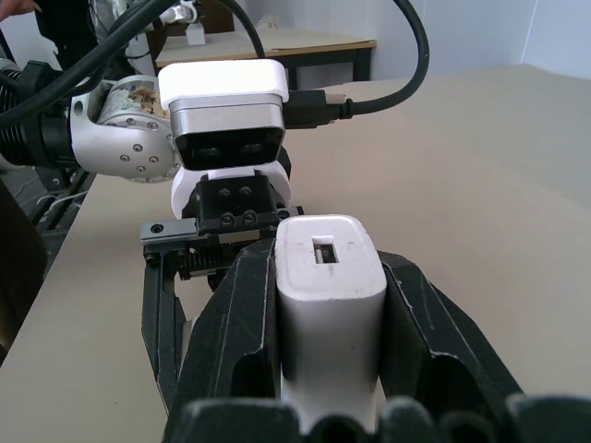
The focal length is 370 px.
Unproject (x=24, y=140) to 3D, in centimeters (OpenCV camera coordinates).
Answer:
(-16.1, -4.8, 21.7)

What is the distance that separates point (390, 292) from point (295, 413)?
0.107ft

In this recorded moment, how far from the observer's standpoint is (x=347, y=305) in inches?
2.70

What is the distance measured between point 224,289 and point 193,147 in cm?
8.3

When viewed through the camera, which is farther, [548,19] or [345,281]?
[548,19]

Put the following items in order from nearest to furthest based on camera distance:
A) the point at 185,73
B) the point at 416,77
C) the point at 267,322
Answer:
the point at 267,322
the point at 185,73
the point at 416,77

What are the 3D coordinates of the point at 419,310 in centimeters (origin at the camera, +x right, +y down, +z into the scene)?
(2.3, 1.6, 6.5)

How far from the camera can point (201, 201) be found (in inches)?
6.59

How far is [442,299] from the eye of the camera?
0.225 ft

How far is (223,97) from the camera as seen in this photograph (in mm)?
125

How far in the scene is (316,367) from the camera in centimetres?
7.6

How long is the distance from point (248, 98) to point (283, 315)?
0.09 metres

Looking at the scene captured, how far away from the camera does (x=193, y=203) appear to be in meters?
0.18

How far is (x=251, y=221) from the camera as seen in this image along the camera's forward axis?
0.16 meters

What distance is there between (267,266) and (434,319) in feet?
0.11

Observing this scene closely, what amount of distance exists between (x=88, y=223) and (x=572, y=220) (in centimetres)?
38.2

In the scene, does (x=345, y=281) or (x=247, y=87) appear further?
(x=247, y=87)

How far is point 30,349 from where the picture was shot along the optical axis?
0.19 m

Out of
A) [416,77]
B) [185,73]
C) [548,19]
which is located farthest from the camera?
[548,19]

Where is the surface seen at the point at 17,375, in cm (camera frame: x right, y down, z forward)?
(-13.6, 7.7, 17.9)

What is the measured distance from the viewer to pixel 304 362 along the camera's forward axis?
7.5 centimetres

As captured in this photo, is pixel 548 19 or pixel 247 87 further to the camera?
pixel 548 19

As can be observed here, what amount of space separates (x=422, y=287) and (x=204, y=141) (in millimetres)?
96
